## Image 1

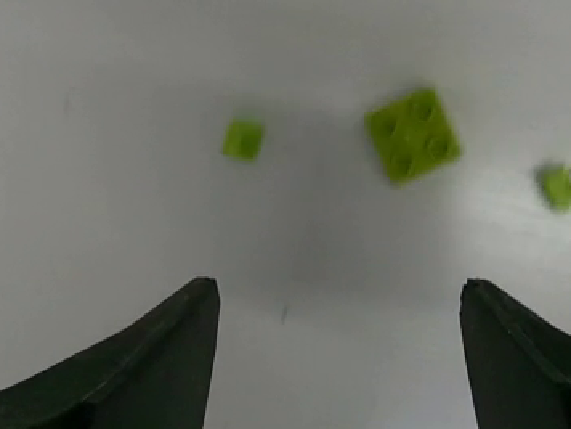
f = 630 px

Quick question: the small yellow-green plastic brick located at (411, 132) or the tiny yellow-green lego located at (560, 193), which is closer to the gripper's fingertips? the small yellow-green plastic brick
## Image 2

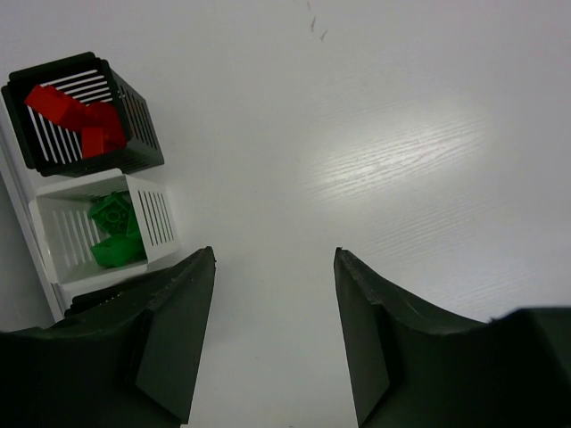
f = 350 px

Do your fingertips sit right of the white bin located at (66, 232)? yes
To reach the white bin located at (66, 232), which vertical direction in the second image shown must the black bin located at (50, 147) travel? down
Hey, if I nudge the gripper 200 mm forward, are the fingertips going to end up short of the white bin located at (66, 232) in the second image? no
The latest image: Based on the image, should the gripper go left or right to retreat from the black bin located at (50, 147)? right
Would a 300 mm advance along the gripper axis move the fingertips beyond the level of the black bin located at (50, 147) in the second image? yes
